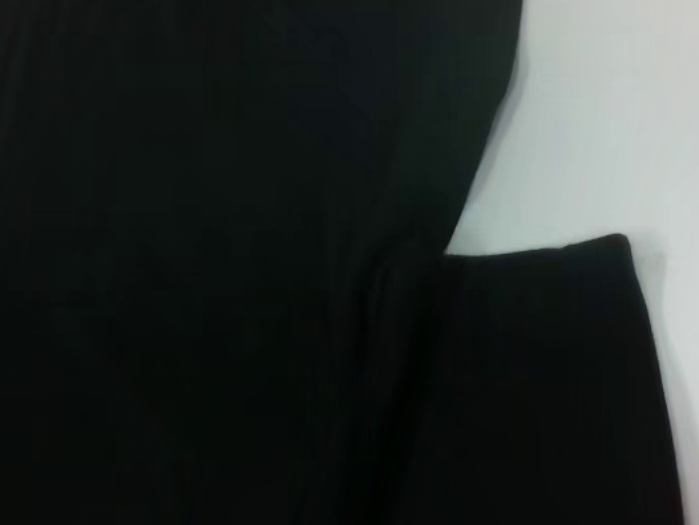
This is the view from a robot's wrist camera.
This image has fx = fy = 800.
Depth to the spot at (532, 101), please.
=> 0.275 meters
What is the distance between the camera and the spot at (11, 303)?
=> 0.343 meters
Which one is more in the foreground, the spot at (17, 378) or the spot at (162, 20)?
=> the spot at (17, 378)
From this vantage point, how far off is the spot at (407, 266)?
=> 0.270 meters
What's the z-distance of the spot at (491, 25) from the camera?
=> 0.293 meters
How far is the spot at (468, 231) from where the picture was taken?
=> 0.266 meters
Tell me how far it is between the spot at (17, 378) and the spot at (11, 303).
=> 0.035 meters
